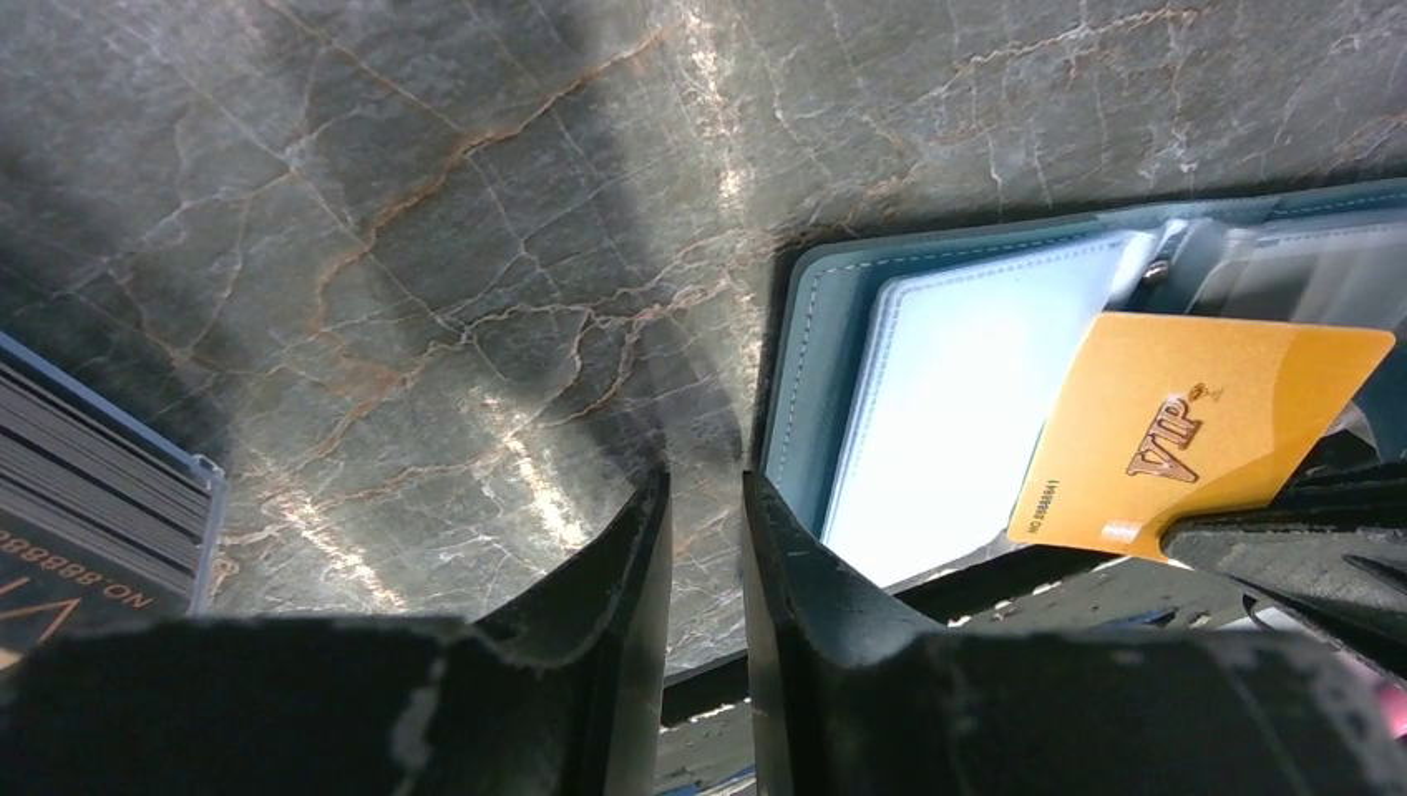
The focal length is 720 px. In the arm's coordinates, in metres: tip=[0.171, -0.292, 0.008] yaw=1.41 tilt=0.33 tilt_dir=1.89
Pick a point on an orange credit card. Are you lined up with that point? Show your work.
Orange credit card: pixel (1198, 405)
Going straight down, the gripper lands at: (700, 477)
Error right in the image ≈ 0.106 m
Error up in the image ≈ 0.010 m
Image right, in the arm's axes = (cos(yaw), sin(yaw)) = (cos(1.41), sin(1.41)) = (0.160, 0.987)
Image up, in the arm's axes = (-sin(yaw), cos(yaw)) = (-0.987, 0.160)
Move = error right × image right + error up × image up = 0.106 × (0.160, 0.987) + 0.010 × (-0.987, 0.160) = (0.007, 0.106) m
Goal = tip + move = (0.171, -0.292) + (0.007, 0.106) = (0.178, -0.186) m
Distance to move = √(0.007² + 0.106²) = 0.106 m
Lined up (within 0.02 m)? 0.106 ≥ 0.02, so no
